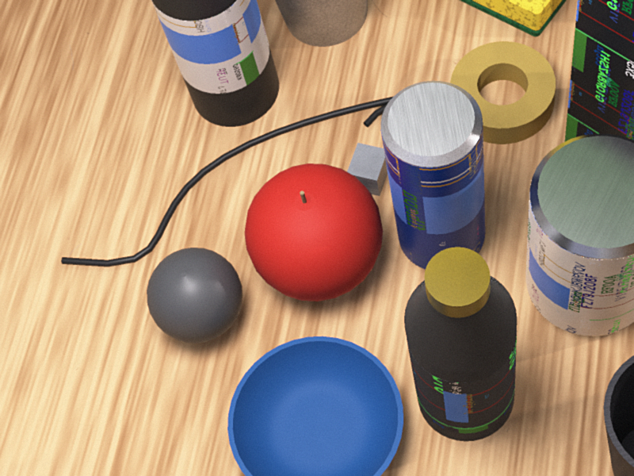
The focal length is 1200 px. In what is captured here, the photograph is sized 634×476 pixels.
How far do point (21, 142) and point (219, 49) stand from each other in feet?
0.577

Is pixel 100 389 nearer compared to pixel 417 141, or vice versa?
pixel 417 141

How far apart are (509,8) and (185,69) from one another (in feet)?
0.711

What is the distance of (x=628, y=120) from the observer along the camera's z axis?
2.182 feet

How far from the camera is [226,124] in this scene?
31.35 inches

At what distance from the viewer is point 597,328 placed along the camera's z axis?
2.241 ft

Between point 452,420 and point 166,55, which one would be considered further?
point 166,55

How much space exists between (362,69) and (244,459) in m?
0.281

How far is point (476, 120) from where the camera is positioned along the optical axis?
2.031 ft

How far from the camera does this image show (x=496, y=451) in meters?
0.674

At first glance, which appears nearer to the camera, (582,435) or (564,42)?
(582,435)

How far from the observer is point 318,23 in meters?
0.789

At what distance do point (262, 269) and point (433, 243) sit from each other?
0.100 m

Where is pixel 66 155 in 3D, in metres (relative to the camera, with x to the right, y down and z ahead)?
(-0.168, -0.056, 0.805)

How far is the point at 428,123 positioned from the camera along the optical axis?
0.621 meters

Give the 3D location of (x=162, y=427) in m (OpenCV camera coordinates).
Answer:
(-0.091, 0.111, 0.708)

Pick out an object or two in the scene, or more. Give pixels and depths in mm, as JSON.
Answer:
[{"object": "can", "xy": [435, 169], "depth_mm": 616}]

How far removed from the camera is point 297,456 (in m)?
0.684
